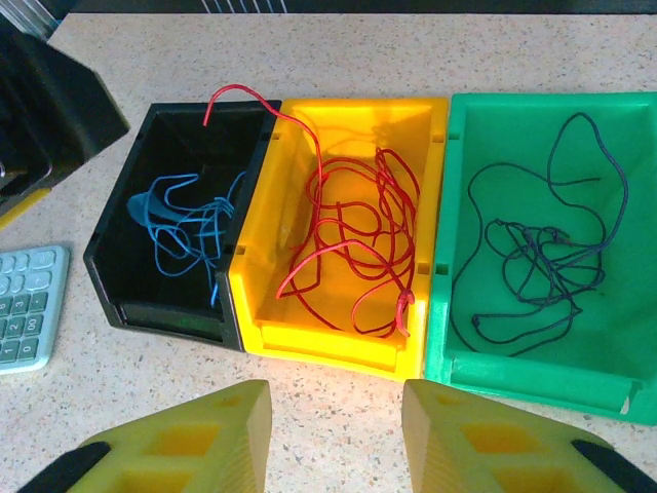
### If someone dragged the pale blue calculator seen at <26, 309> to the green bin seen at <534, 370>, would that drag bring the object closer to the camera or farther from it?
closer

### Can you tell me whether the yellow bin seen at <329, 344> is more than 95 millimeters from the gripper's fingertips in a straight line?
yes

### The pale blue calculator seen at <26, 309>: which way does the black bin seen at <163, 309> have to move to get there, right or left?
left

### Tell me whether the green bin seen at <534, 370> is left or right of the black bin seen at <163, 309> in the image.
right

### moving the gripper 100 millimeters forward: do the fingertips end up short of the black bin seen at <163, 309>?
yes

